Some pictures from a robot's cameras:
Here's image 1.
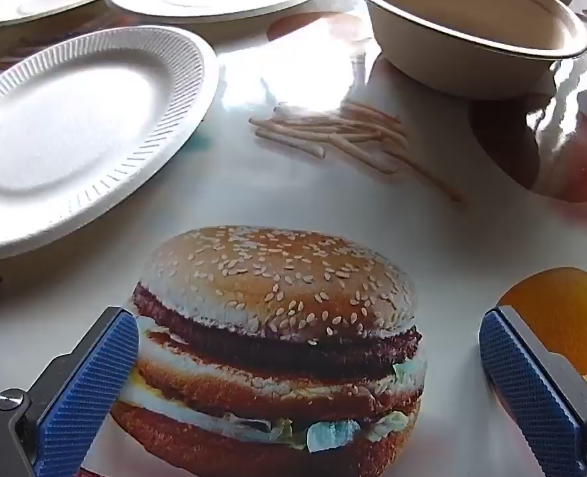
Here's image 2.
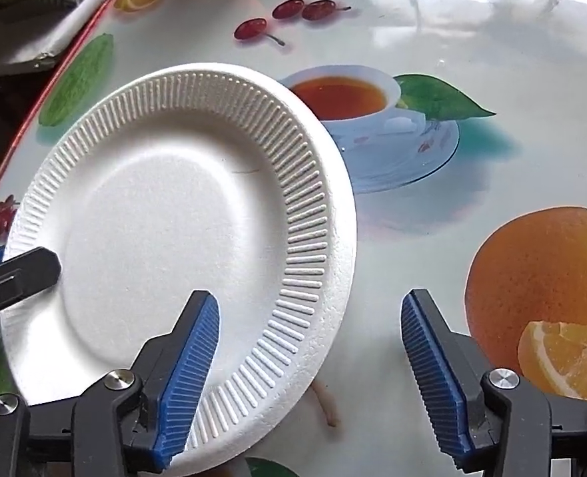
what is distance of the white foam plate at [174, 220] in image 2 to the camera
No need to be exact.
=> about 0.16 meters
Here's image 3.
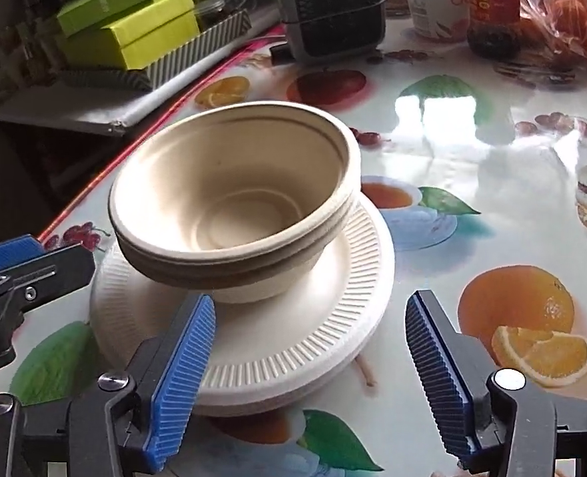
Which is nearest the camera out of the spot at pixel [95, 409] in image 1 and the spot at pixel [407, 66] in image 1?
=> the spot at pixel [95, 409] in image 1
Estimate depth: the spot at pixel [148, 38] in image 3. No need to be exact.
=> about 0.51 meters
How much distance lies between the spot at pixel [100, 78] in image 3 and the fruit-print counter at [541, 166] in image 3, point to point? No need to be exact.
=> about 0.62 meters
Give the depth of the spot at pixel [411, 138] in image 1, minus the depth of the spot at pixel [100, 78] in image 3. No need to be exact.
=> -0.41 meters
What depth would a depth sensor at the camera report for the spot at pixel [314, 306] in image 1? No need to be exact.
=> about 0.12 meters
